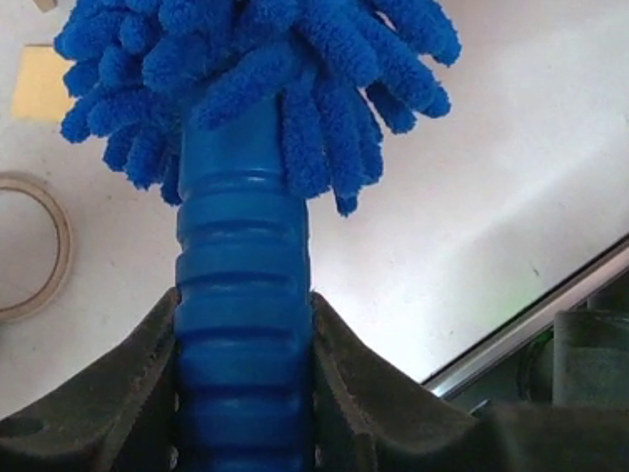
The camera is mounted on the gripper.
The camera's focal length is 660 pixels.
point (177,306) camera range:
12.0cm
point (9,327) camera range:
40.0cm
point (599,267) camera range:
41.4cm
point (596,259) camera range:
42.4cm
point (588,251) camera range:
41.9cm
